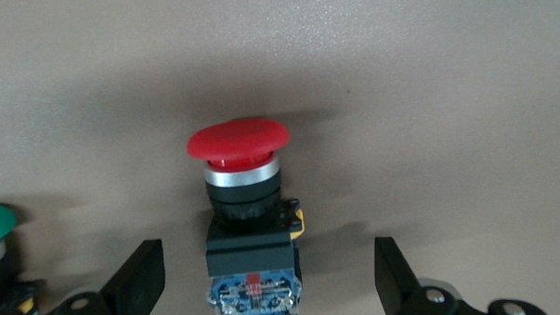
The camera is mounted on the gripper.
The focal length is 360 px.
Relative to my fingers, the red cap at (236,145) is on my left.
